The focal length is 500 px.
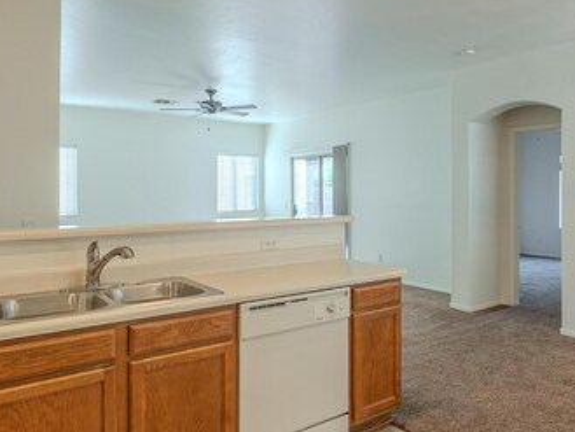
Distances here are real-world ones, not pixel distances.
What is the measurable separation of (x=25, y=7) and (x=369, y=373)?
3.15 meters

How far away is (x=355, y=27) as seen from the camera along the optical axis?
13.1 feet

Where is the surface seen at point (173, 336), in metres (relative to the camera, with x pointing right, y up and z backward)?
(-0.45, -0.50, -2.24)

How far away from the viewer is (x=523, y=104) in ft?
15.2

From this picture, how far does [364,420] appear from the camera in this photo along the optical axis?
279cm

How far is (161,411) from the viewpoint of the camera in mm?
2244

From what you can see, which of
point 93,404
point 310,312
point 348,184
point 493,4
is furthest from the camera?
point 348,184

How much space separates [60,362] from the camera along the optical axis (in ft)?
6.66

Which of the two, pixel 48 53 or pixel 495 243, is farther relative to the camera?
pixel 495 243

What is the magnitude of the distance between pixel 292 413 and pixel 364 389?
0.45m

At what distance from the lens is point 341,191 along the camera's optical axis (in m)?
8.08

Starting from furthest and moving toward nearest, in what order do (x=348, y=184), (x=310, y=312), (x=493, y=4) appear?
(x=348, y=184) > (x=493, y=4) > (x=310, y=312)

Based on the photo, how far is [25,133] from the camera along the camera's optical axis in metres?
3.56

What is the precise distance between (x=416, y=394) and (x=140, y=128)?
6.98m

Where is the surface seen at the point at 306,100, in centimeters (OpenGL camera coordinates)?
(33, 175, -747)

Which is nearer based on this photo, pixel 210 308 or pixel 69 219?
pixel 210 308

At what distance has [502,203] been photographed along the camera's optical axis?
5492 millimetres

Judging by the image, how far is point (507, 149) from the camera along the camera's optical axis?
543 centimetres

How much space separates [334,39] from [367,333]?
275 cm

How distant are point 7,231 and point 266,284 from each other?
45.9 inches

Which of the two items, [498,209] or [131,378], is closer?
[131,378]

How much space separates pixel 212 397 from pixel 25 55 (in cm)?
258

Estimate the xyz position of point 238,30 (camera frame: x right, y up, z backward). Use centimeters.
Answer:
(-39, 158, -429)
